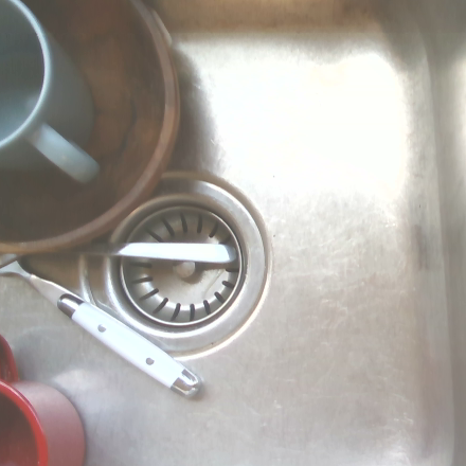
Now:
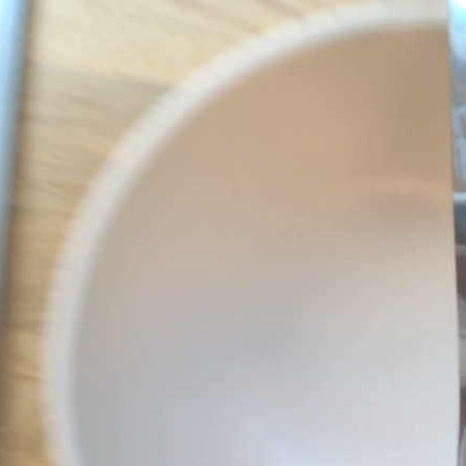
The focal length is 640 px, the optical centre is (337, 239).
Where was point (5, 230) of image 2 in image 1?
out of view
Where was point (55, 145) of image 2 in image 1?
out of view
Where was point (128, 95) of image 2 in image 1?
out of view
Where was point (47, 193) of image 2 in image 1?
out of view
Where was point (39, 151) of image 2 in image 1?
out of view
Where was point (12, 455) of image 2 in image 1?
out of view
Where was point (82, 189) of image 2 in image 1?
out of view
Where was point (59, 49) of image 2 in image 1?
out of view
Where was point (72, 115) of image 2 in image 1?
out of view
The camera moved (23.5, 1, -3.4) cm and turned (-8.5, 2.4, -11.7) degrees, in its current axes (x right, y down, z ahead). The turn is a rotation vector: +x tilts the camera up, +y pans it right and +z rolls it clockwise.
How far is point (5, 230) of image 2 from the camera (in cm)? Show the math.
In image 1: out of view, so can't triangulate
Estimated depth ≈ 24.2 cm
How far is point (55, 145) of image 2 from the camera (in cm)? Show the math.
In image 1: out of view, so can't triangulate
Estimated depth ≈ 24.2 cm
